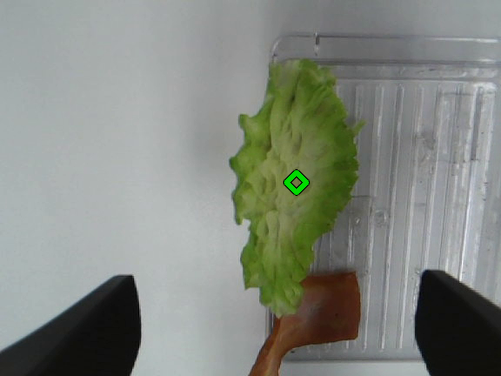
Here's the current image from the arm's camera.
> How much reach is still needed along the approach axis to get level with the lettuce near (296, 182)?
3.8 inches
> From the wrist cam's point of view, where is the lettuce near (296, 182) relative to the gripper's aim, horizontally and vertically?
Right 0.4 inches, then up 0.0 inches
